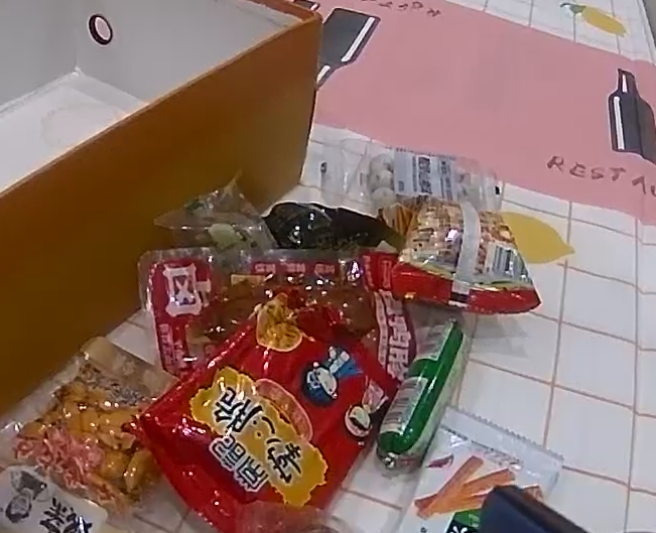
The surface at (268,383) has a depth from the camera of 0.314 metres.
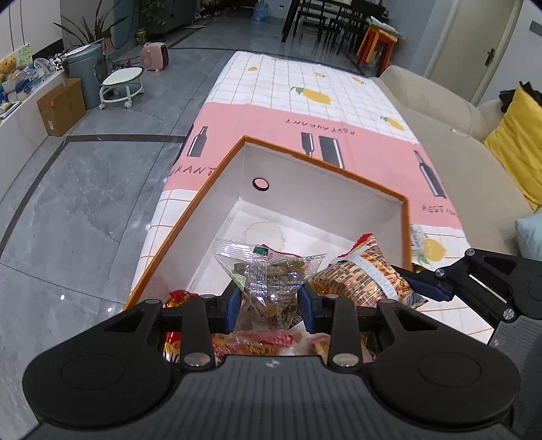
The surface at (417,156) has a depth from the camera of 0.549 metres.
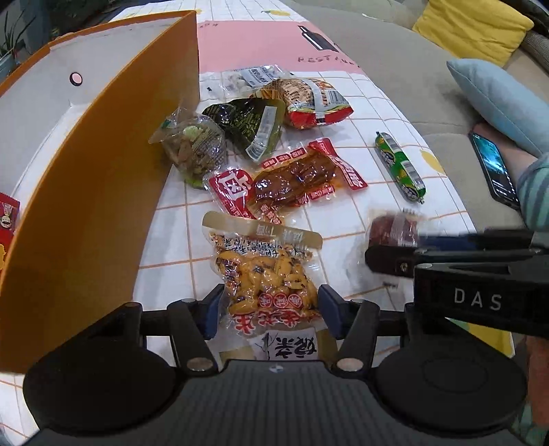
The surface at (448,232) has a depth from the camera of 0.222 metres.
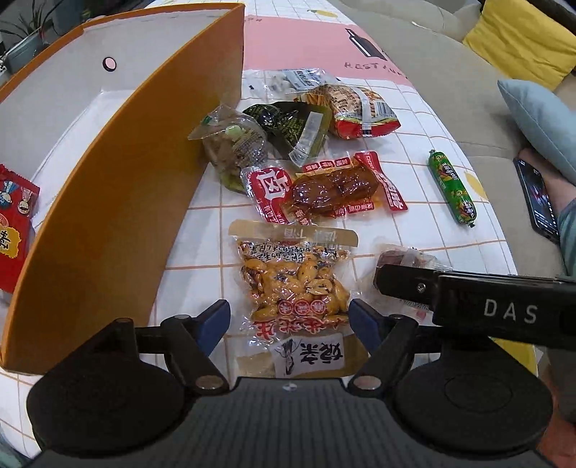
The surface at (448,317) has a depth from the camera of 0.082 metres.
